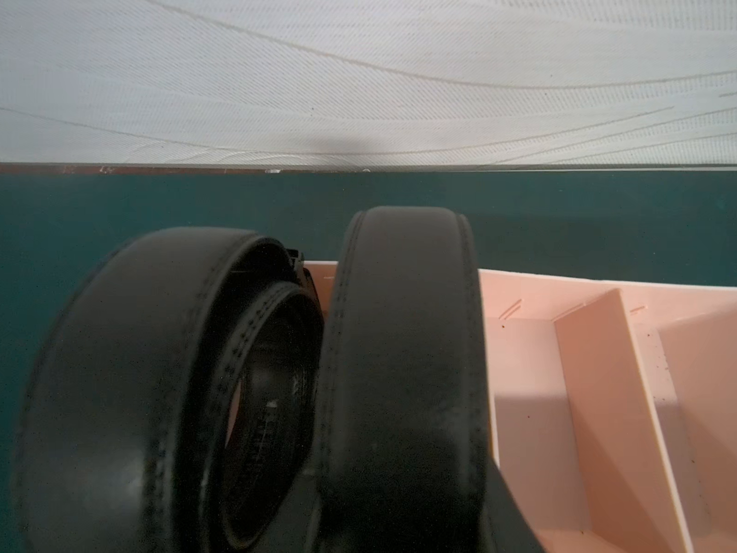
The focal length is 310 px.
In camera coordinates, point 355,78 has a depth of 22 cm.
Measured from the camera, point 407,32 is 19 cm away.
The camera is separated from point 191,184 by 26 cm.
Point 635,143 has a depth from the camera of 24 cm.
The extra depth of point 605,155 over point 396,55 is 5 cm.
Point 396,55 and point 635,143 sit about 21 cm from each other.
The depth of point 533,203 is 24 cm.
